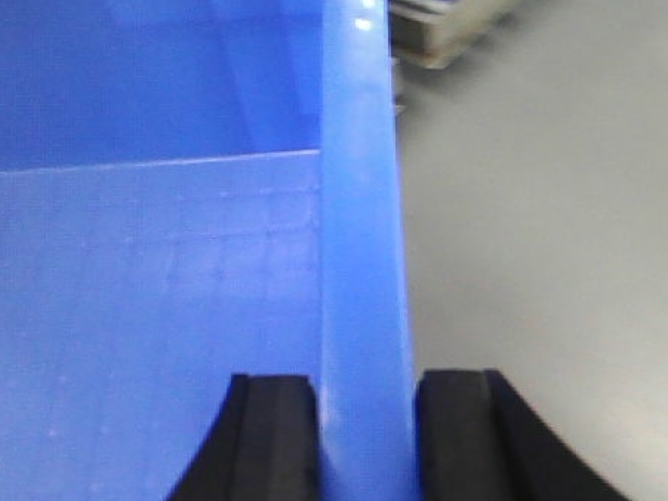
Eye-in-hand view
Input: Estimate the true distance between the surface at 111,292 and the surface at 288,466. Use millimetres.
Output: That's roughly 235 millimetres.
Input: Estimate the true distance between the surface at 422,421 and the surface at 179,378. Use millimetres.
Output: That's roughly 211 millimetres.
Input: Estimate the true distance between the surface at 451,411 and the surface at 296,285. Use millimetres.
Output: That's roughly 238 millimetres.
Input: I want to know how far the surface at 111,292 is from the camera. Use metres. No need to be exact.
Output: 0.31 metres or so.
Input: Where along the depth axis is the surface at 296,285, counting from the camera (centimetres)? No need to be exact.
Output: The depth is 33 centimetres.
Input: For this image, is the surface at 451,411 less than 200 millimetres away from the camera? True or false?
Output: True.
